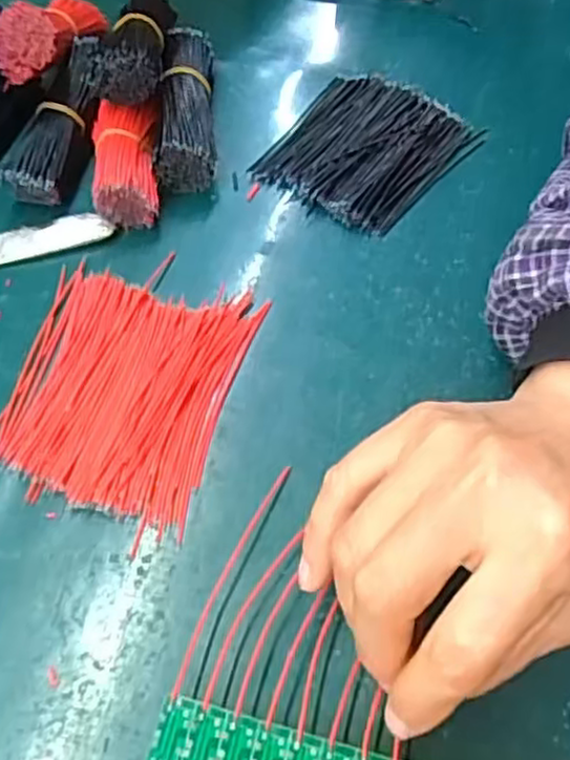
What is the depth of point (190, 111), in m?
0.403
